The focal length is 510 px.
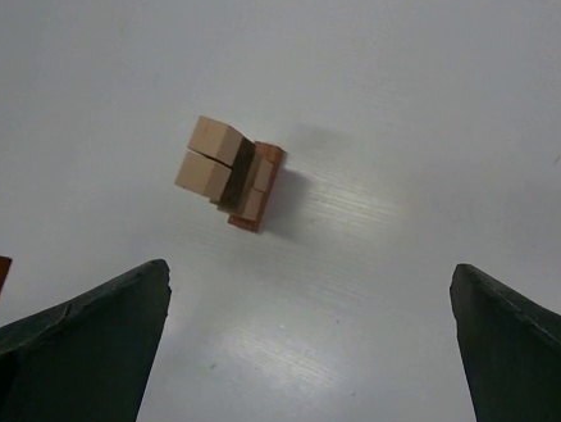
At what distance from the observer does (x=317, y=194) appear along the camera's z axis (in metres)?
0.505

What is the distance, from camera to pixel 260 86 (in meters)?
0.546

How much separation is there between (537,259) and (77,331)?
0.419 m

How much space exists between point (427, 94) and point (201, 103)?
0.246m

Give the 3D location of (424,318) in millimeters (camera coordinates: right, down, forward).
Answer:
(132, 98, 450)

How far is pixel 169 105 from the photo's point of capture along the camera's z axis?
22.96 inches

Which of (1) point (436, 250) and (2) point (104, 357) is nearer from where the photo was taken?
(2) point (104, 357)

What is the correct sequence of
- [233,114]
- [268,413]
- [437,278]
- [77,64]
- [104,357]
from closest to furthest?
[104,357]
[437,278]
[268,413]
[233,114]
[77,64]

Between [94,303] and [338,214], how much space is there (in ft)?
1.300

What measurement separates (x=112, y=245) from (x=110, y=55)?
230 mm

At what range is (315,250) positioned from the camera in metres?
0.497

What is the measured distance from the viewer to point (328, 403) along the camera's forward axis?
469mm

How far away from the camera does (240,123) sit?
1.798 feet

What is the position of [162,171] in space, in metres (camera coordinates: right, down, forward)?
(-0.130, -0.044, 0.573)

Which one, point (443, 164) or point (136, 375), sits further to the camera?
point (443, 164)

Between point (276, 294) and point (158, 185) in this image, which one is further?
point (158, 185)

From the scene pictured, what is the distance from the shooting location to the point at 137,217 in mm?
575

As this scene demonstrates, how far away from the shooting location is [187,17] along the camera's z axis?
59.5 centimetres

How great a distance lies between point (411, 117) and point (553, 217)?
0.161 metres

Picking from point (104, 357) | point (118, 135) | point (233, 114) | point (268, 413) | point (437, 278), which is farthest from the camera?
point (118, 135)

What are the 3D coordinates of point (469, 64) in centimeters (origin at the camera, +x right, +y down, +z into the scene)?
(18.2, -14.1, 47.1)

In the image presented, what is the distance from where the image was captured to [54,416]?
0.092 meters

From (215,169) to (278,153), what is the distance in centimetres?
11.3
